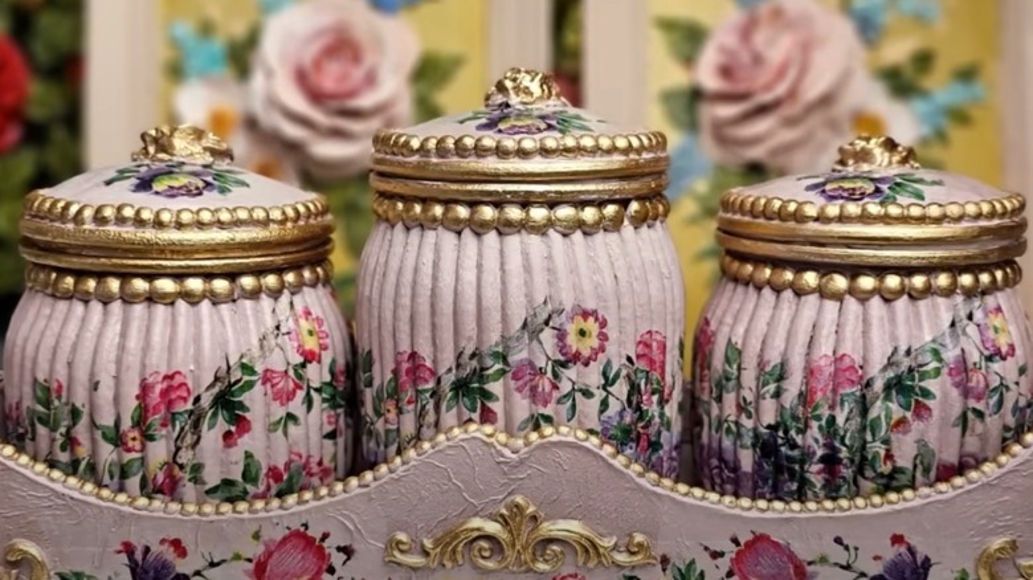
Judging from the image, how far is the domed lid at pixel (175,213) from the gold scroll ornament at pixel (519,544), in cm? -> approx 14.6 centimetres
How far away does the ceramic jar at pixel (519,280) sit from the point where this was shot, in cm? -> The depth is 58.2 centimetres.
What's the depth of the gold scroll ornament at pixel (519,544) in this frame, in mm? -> Depth: 580 millimetres.
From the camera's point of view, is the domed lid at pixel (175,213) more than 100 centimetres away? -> Nope.
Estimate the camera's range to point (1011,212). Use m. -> It's 0.597 metres away.
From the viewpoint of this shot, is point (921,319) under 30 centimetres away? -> Nope.
